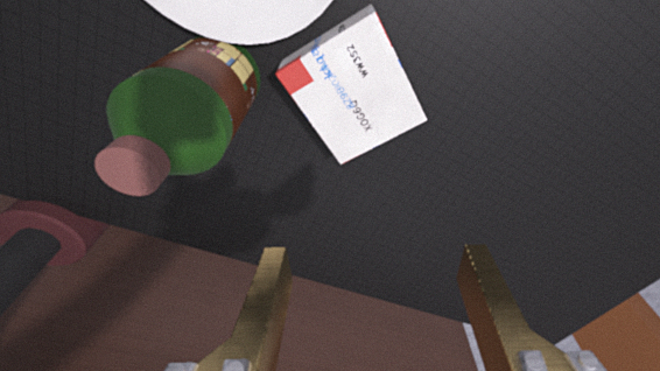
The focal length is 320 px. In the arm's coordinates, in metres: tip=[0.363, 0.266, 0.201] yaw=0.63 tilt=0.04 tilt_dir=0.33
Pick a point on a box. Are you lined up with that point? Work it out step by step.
Box: at (352, 86)
Where the gripper would land: (357, 97)
Gap right in the picture ≈ -0.004 m
Gap up in the picture ≈ 0.009 m
Picture right, in the arm's axes = (cos(yaw), sin(yaw)) = (cos(0.63), sin(0.63)) = (0.808, 0.589)
Picture up, in the arm's axes = (-sin(yaw), cos(yaw)) = (-0.589, 0.808)
Move = gap right * picture right + gap up * picture up = -0.004 * (0.808, 0.589) + 0.009 * (-0.589, 0.808) = (-0.009, 0.005) m
Target = tip + move = (0.363, 0.266) + (-0.009, 0.005) = (0.354, 0.271) m
Length of the move = sqrt((-0.009)^2 + 0.005^2) = 0.010 m
Lined up (within 0.02 m)? 0.010 < 0.02, so yes
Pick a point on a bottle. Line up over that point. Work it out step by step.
Bottle: at (177, 114)
Where the gripper would land: (357, 97)
Gap right in the picture ≈ -0.107 m
Gap up in the picture ≈ 0.023 m (as if seen from straight overhead; perspective puts the point's pixel below the landing spot)
Picture right, in the arm's axes = (cos(yaw), sin(yaw)) = (cos(0.63), sin(0.63)) = (0.808, 0.589)
Picture up, in the arm's axes = (-sin(yaw), cos(yaw)) = (-0.589, 0.808)
Move = gap right * picture right + gap up * picture up = -0.107 * (0.808, 0.589) + 0.023 * (-0.589, 0.808) = (-0.100, -0.044) m
Target = tip + move = (0.363, 0.266) + (-0.100, -0.044) = (0.263, 0.222) m
Length of the move = sqrt((-0.100)^2 + (-0.044)^2) = 0.109 m
Lined up before moving (within 0.02 m)? 0.109 >= 0.02, so no
